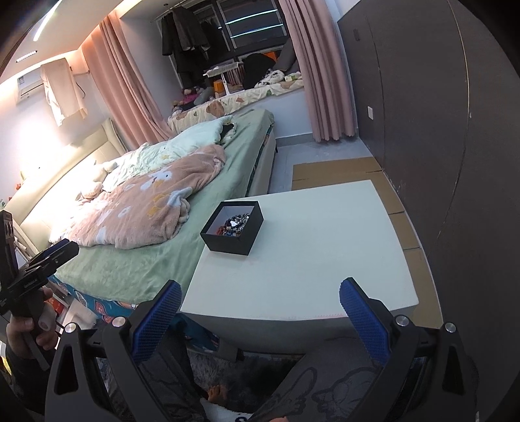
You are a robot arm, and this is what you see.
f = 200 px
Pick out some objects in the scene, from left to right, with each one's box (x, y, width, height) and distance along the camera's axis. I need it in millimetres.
- light green quilt: [56, 109, 218, 195]; 490 mm
- pink fleece blanket: [66, 144, 160, 105]; 582 mm
- plush toy: [80, 161, 38, 38]; 1198 mm
- black open box: [200, 201, 64, 54]; 412 mm
- brown cardboard sheet: [292, 157, 90, 23]; 1325 mm
- brown cardboard sheet: [292, 158, 112, 56]; 1428 mm
- brown cardboard sheet: [389, 212, 31, 38]; 803 mm

